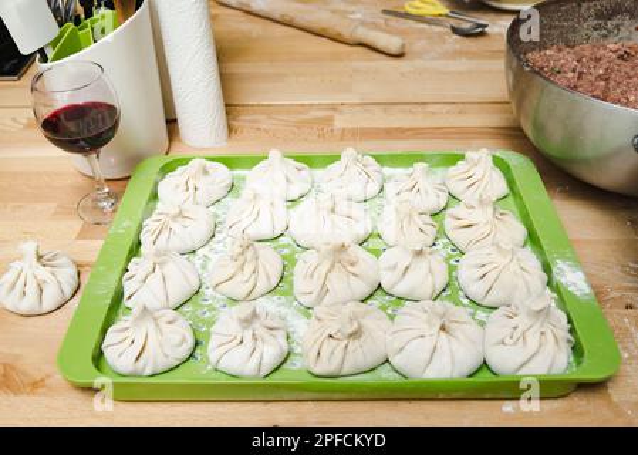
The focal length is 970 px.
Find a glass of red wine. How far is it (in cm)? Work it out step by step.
Location: (80, 124)
Edges: (64, 63), (105, 223)
Size in pixels = sqrt((105 - 64)^2 + (223 - 63)^2) = 165 px
Actual size: about 15.7 cm
Distance = focal length * actual size / size in pixels = 970 * 15.7 / 165 = 92.3 cm
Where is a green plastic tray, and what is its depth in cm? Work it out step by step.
Location: (293, 377)
Edges: (76, 313), (591, 292)
Size in pixels = sqrt((591 - 76)^2 + (313 - 292)^2) = 515 px
Actual size: about 45.3 cm
Distance = focal length * actual size / size in pixels = 970 * 45.3 / 515 = 85.3 cm
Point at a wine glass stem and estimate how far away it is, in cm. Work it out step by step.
Location: (101, 184)
Edges: (91, 152), (108, 211)
Size in pixels = sqrt((108 - 91)^2 + (211 - 152)^2) = 61 px
Actual size: about 6.3 cm
Distance = focal length * actual size / size in pixels = 970 * 6.3 / 61 = 100.2 cm
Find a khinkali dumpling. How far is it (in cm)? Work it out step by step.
Location: (435, 341)
Edges: (388, 336), (482, 347)
Size in pixels = sqrt((482 - 388)^2 + (347 - 336)^2) = 95 px
Actual size: about 8.0 cm
Distance = focal length * actual size / size in pixels = 970 * 8.0 / 95 = 81.7 cm
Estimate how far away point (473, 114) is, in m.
1.129
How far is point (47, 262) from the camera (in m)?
0.908
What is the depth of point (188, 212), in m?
0.959
